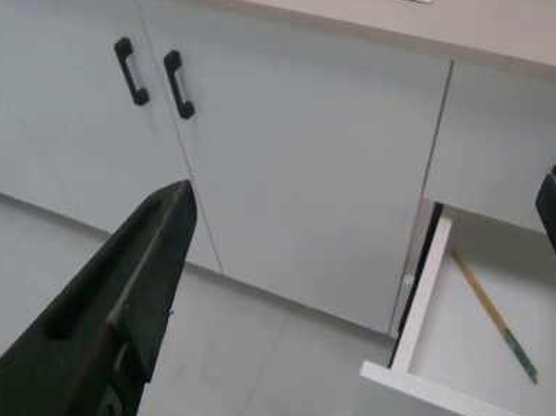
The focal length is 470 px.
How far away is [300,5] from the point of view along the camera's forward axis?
1.554 feet

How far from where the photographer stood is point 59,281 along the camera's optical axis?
1.181m

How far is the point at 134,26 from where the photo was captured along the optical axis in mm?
594

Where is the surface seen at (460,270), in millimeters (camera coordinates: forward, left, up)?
(729, -295, -102)

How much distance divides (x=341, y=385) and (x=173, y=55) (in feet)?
2.427

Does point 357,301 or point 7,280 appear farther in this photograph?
point 7,280

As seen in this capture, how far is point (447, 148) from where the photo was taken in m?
0.509

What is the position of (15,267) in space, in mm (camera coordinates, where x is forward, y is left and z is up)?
(1209, 641, -147)

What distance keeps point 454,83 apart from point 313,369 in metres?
0.744

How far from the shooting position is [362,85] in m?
0.499

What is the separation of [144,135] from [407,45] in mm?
457

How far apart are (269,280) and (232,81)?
0.458 metres

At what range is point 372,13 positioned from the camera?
46.2 cm

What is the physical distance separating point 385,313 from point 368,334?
228mm

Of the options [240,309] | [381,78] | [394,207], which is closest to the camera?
[381,78]

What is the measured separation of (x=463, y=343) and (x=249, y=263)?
426mm

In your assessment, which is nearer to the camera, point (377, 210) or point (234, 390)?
point (377, 210)

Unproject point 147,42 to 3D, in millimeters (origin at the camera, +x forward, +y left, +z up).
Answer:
(604, 162, 207)

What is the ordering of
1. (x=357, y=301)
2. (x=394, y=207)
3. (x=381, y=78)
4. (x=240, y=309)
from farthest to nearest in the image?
1. (x=240, y=309)
2. (x=357, y=301)
3. (x=394, y=207)
4. (x=381, y=78)

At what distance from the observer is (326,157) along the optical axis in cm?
60.5

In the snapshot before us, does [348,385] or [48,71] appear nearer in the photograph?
[48,71]

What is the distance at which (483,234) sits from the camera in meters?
0.770

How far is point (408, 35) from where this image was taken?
434 mm
